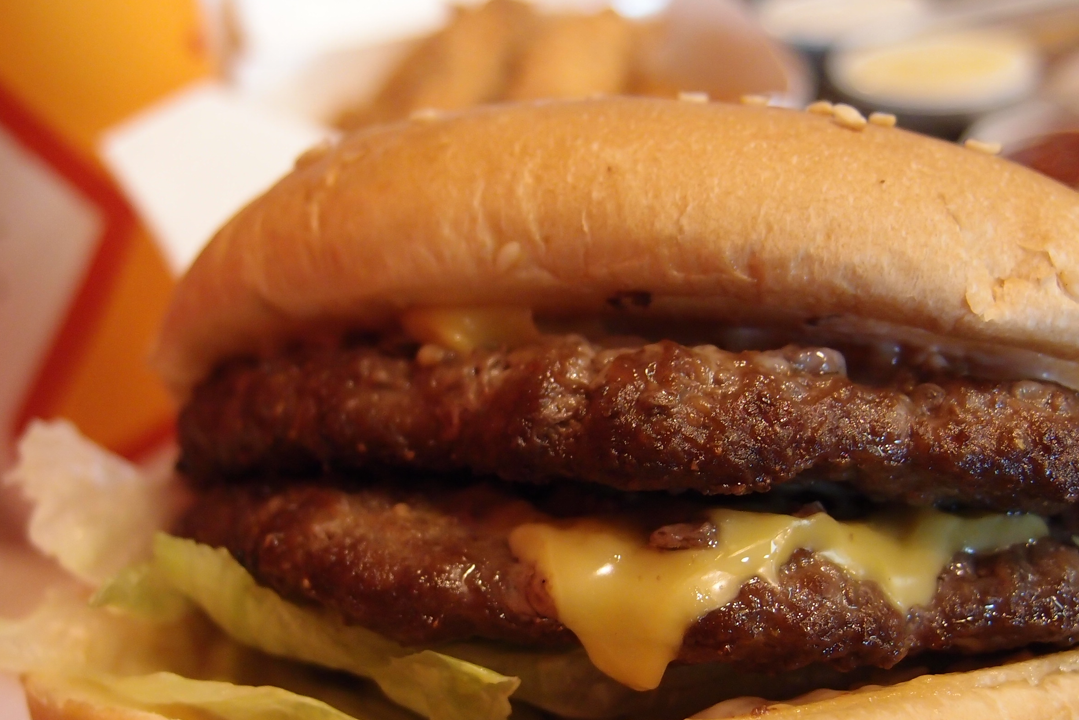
camera to the yellow cheese @ (701, 580) distance pls
=> 10.9 cm
What is the distance between the camera and the point at (716, 151)?
=> 11.0 cm
Give me the direct distance from the beef patty @ (681, 427) to the burger @ (649, 539).
=> 1.1 cm
dist the point at (938, 301) to the yellow cheese @ (701, 580)?
=> 3.1 cm
Quick one: depth of the burger?
=> 11.3 cm
